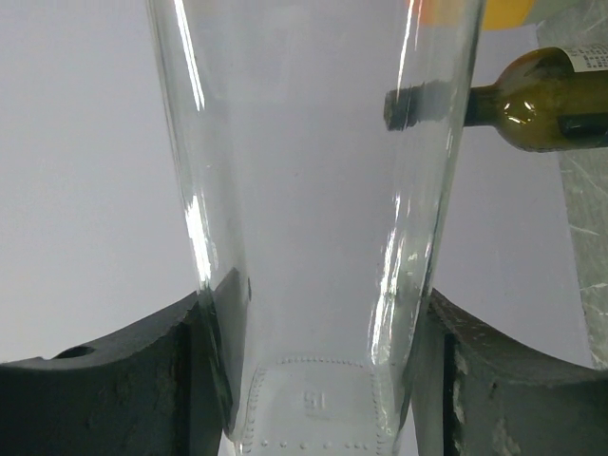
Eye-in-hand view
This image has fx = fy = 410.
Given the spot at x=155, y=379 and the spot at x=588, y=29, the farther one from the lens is the spot at x=588, y=29.
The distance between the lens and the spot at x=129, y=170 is 61.3 centimeters.
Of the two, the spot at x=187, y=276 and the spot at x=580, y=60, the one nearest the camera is the spot at x=580, y=60.
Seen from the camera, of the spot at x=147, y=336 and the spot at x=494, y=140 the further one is the spot at x=494, y=140.
